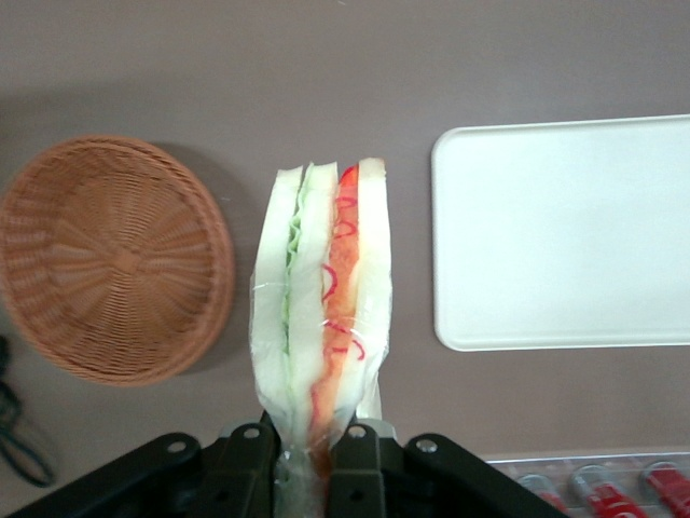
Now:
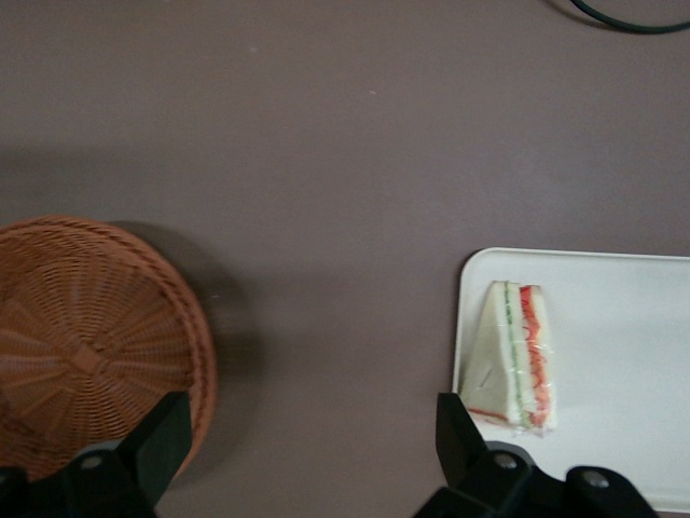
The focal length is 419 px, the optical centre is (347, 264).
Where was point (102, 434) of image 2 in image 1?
[142, 322]
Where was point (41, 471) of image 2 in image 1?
[102, 354]
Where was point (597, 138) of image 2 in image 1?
[545, 21]
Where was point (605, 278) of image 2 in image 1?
[562, 147]
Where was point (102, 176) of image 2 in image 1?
[121, 105]
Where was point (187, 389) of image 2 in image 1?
[207, 278]
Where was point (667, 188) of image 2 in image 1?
[612, 59]
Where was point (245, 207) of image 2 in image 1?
[244, 118]
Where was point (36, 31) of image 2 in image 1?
out of view
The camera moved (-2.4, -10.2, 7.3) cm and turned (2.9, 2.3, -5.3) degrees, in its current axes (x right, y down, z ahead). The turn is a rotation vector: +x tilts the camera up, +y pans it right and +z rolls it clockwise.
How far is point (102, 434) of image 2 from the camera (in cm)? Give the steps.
In image 1: (142, 322)
Lens distortion: small
With the camera's turn undone = (142, 322) rotated by (-2.9, -2.3, 5.3) degrees = (113, 325)
Disparity in y = 325 - 434 = -109 px
Pixels from centre = 325 - 264 = 61 px
Depth = (focal length * move down - pixels from centre * move ahead) / disparity = (419 * (-10.2) - 61 * 7.3) / (-109) = (-4273.8 - 445.3) / (-109) = -4719.1 / (-109) = 43.3 cm
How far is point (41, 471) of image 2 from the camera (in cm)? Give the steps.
In image 1: (102, 354)
Lens distortion: small
With the camera's turn undone = (102, 354) rotated by (-2.9, -2.3, 5.3) degrees = (67, 354)
Disparity in y = 354 - 471 = -117 px
Pixels from centre = 354 - 264 = 90 px
Depth = (focal length * move down - pixels from centre * move ahead) / disparity = (419 * (-10.2) - 90 * 7.3) / (-117) = (-4273.8 - 657) / (-117) = -4930.8 / (-117) = 42.1 cm
